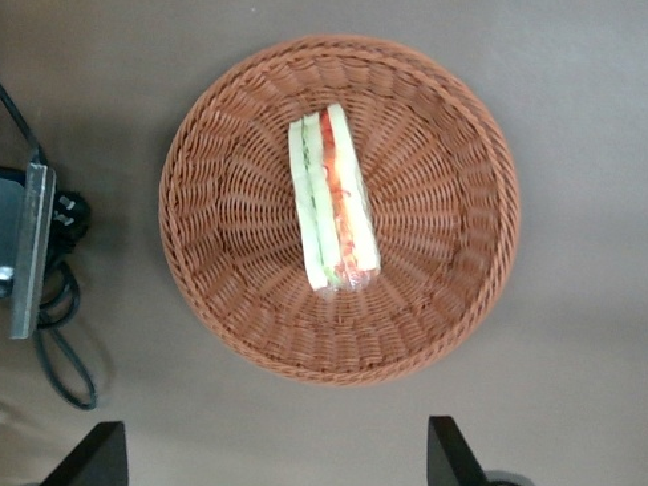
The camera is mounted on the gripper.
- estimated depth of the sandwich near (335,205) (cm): 36.9
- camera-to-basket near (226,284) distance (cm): 47.5
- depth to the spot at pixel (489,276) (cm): 42.2
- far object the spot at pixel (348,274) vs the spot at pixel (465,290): spot at pixel (465,290)
